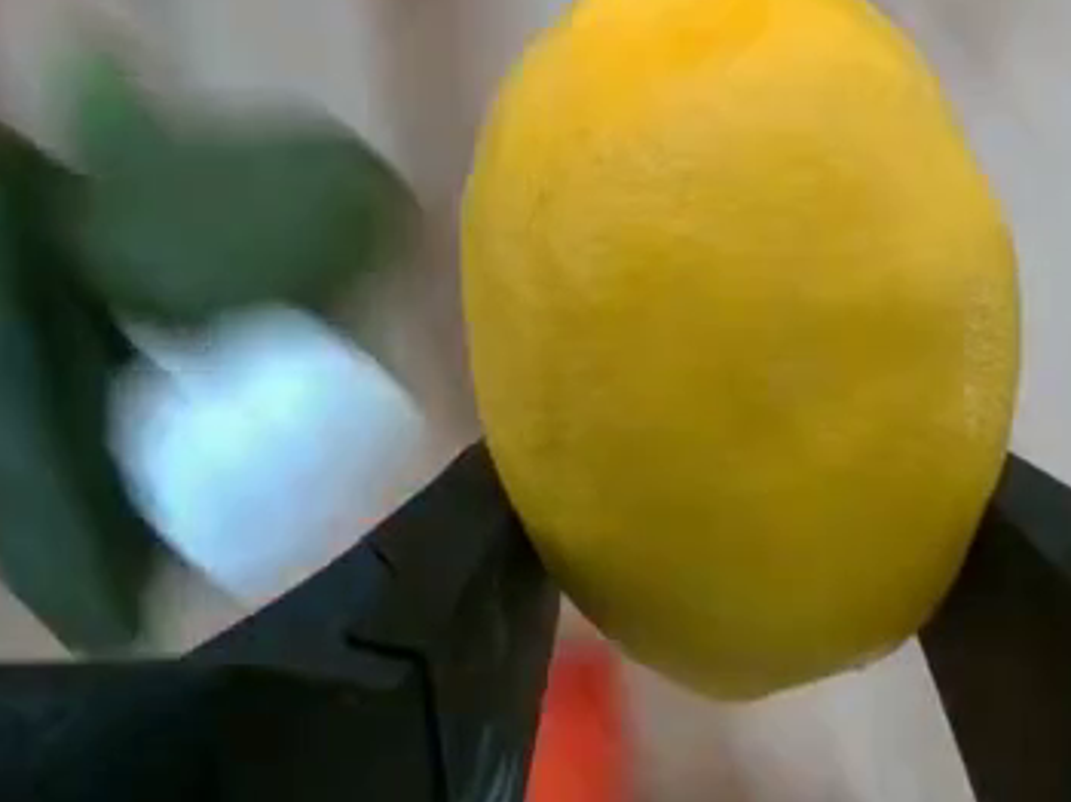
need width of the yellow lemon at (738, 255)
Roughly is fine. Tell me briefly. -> 5 cm
